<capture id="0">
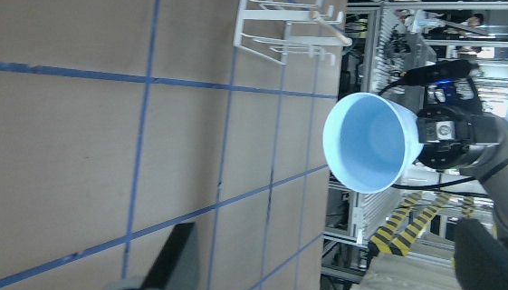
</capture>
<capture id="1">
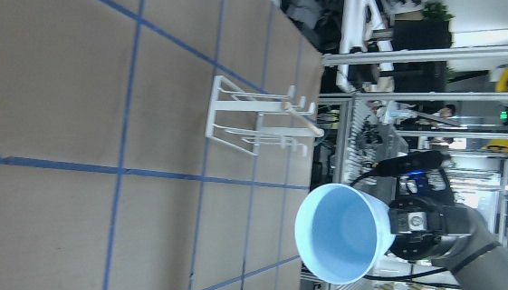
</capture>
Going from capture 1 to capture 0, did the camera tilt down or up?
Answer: down
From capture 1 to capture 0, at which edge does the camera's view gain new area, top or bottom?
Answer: bottom
